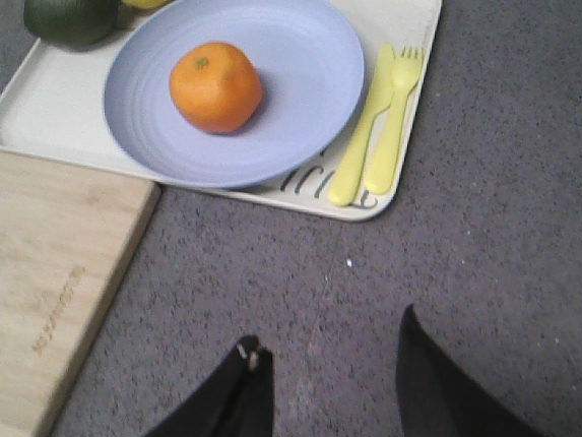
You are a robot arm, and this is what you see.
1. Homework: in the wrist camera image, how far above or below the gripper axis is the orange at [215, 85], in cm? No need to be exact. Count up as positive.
4
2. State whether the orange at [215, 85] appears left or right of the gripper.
left
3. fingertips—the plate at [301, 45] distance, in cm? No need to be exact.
41
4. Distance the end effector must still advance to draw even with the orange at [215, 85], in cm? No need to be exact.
30
